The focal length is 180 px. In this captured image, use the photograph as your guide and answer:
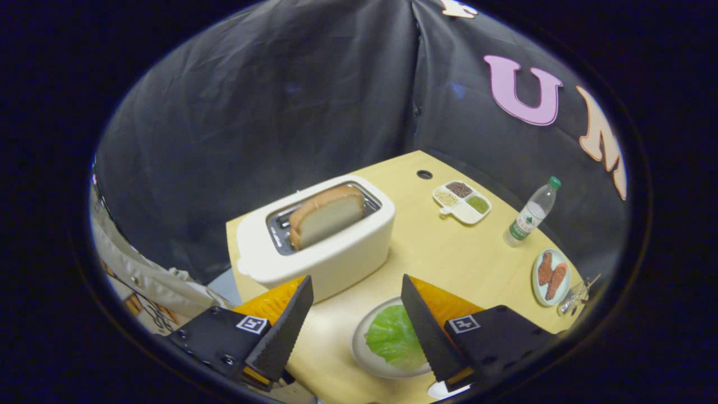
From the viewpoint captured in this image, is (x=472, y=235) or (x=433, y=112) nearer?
(x=472, y=235)

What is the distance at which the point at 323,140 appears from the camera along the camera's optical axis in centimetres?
72.2

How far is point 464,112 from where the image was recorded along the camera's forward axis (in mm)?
564

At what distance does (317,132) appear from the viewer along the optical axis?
0.683 metres

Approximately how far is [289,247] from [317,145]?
648 millimetres

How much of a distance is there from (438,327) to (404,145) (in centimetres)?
95.1

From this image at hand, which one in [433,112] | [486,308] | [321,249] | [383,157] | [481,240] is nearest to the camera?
[321,249]

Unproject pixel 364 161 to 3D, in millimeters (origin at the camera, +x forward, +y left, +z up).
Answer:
(896, -3, 271)

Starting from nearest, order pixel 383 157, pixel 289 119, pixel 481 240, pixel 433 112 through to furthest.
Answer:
pixel 481 240 < pixel 289 119 < pixel 433 112 < pixel 383 157

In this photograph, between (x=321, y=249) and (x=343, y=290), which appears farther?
(x=343, y=290)

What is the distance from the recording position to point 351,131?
2.479ft

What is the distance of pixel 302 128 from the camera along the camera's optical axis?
63.8 cm

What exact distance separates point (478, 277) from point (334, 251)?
0.328 m

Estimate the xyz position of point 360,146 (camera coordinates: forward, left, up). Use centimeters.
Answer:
(83.1, 1.3, 34.4)

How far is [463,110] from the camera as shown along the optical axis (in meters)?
0.563

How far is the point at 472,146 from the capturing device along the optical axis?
621mm

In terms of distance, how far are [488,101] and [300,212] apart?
75.3 centimetres

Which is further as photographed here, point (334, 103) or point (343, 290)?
point (334, 103)

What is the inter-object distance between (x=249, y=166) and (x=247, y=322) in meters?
0.735

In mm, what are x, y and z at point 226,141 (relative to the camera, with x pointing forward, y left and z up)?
(502, 512, 292)

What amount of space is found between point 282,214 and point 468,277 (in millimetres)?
376

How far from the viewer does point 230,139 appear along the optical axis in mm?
506

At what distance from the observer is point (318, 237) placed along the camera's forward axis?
200 mm
